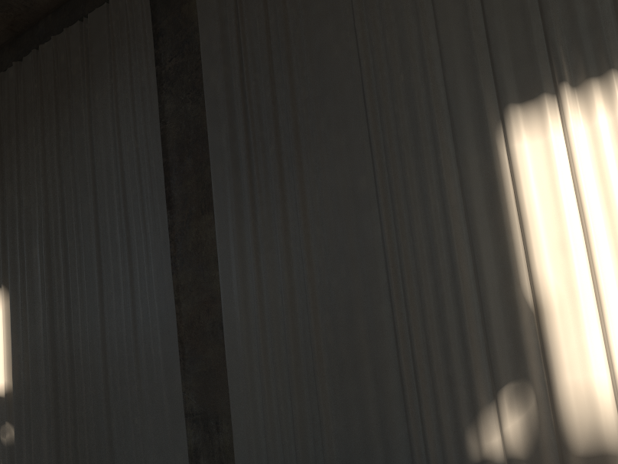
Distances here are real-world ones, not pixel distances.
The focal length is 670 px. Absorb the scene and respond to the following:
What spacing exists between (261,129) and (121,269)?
322 centimetres

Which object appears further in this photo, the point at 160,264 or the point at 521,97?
the point at 160,264

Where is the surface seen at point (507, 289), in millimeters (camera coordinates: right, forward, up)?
(2051, 7034, -605)

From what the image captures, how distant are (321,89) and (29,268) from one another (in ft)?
21.1

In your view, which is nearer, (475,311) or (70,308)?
(475,311)

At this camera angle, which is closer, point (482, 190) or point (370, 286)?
point (482, 190)

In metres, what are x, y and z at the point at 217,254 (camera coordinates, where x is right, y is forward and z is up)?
(-1.28, 9.38, -0.32)

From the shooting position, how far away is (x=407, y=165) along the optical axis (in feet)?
26.0

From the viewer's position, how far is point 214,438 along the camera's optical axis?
9.09 metres

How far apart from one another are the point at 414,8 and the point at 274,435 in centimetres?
543

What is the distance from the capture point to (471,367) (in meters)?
7.05

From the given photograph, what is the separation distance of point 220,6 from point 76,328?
5529 millimetres

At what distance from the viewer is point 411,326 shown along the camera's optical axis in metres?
7.51

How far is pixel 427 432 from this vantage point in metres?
7.20

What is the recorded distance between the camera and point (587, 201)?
6698mm

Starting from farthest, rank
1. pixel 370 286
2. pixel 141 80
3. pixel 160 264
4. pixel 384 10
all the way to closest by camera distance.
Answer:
pixel 141 80 > pixel 160 264 > pixel 384 10 > pixel 370 286

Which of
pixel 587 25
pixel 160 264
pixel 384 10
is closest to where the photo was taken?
pixel 587 25

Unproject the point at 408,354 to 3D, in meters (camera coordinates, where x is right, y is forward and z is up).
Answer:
(1.12, 7.55, -1.38)

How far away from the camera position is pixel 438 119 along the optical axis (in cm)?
779

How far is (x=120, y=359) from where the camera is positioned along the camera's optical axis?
10135mm

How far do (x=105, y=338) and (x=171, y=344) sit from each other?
146 centimetres

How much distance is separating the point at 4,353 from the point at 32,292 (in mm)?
1307

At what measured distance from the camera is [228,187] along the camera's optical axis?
9.44 metres
